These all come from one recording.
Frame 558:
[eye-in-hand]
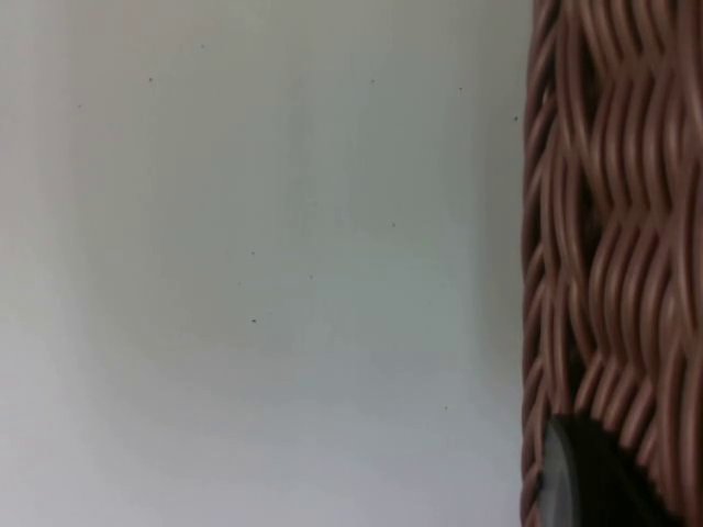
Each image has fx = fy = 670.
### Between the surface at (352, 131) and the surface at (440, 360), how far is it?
105mm.

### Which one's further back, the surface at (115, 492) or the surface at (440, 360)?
The surface at (440, 360).

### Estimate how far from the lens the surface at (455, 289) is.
287mm.

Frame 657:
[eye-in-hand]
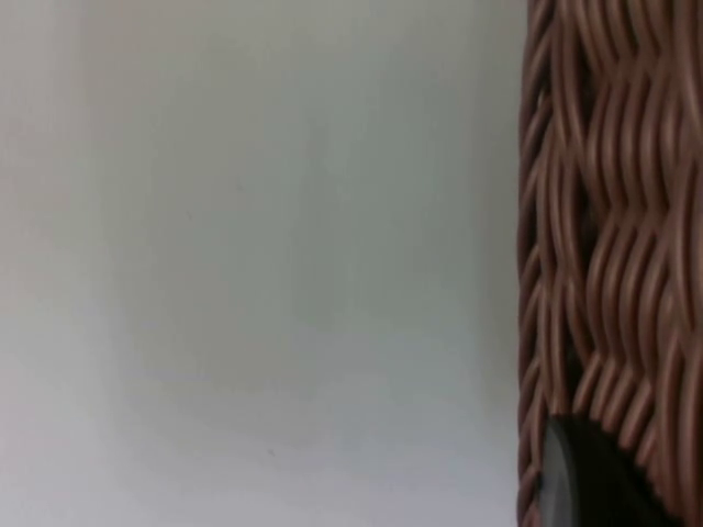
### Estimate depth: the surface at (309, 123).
256mm.

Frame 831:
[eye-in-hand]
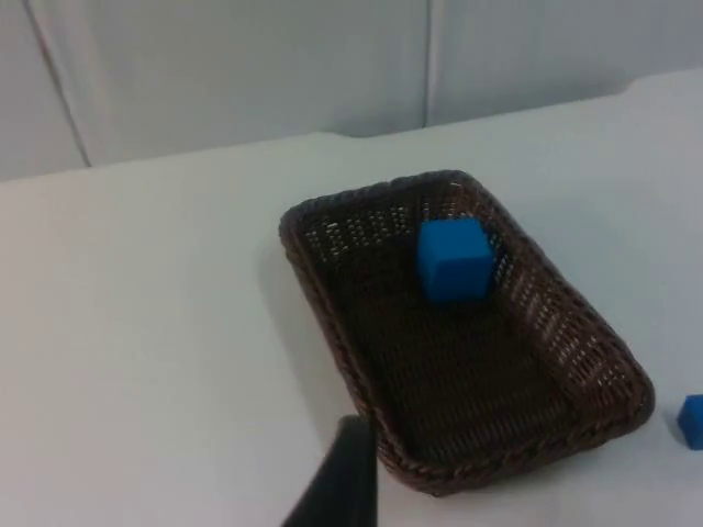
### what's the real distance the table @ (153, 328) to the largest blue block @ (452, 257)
260mm.

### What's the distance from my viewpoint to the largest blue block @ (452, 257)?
542mm.

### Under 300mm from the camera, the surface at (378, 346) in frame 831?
No.

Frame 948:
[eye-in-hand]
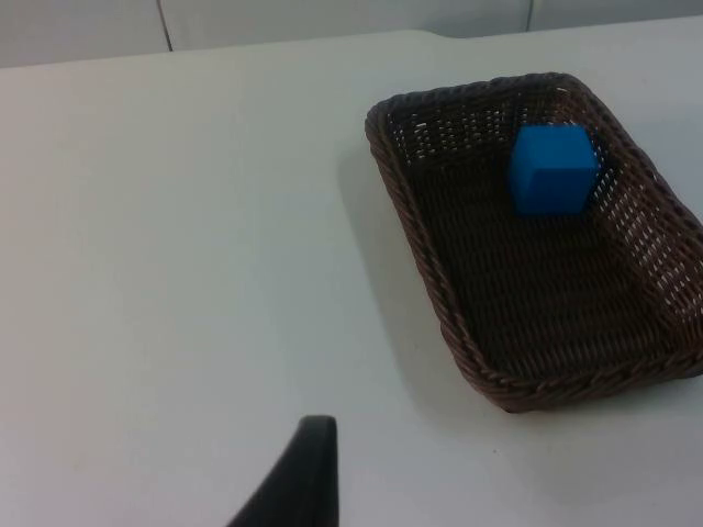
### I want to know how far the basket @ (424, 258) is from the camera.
435mm.

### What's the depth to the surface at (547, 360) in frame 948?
454mm.

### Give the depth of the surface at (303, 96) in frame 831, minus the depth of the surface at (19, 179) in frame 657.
546mm.

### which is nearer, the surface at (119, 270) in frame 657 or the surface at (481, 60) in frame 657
The surface at (119, 270) in frame 657.

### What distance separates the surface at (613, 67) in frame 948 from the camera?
697mm.

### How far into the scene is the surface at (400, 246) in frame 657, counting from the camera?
273mm.

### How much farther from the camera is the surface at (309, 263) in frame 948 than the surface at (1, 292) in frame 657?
306mm.

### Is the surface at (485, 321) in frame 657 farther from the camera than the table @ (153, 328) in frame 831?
No.

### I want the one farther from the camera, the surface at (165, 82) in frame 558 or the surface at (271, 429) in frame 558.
The surface at (271, 429) in frame 558.

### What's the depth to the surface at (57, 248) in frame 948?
541mm.

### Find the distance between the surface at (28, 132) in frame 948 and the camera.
641mm.

